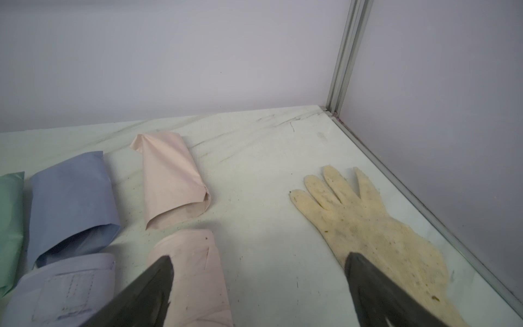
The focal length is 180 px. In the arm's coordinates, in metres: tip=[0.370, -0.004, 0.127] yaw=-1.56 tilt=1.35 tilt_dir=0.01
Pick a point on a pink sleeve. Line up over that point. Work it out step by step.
Pink sleeve: pixel (169, 181)
Where the gripper would land: (257, 323)
Offset right in the image ≈ -0.123 m
Offset up in the image ≈ 0.136 m
Image right, in the arm's axes = (cos(yaw), sin(yaw)) = (cos(-1.56), sin(-1.56)) = (0.011, -1.000)
Image up, in the arm's axes = (-sin(yaw), cos(yaw)) = (1.000, 0.011)
Move = offset right × image right + offset up × image up = -0.123 × (0.011, -1.000) + 0.136 × (1.000, 0.011) = (0.135, 0.124) m
New position = tip + move = (0.370, -0.004) + (0.135, 0.124) = (0.505, 0.120) m
Length of the move = √(0.135² + 0.124²) = 0.183 m
Lined up before the move (within 0.02 m)? 0.183 ≥ 0.02, so no
